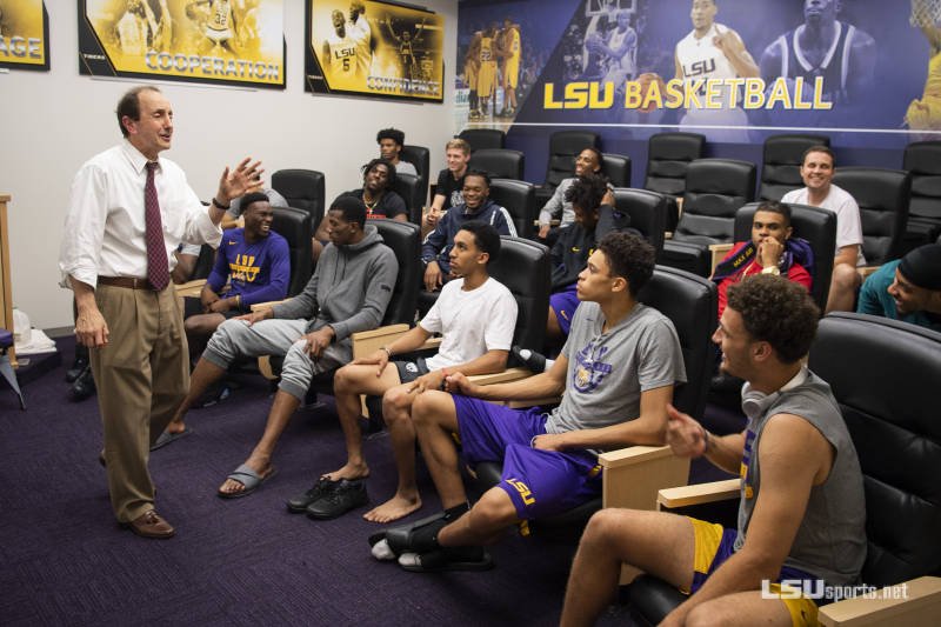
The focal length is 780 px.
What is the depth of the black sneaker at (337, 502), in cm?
294.9
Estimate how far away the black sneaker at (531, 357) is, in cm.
287.1
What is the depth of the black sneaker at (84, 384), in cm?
412.9
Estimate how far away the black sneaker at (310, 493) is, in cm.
297.1
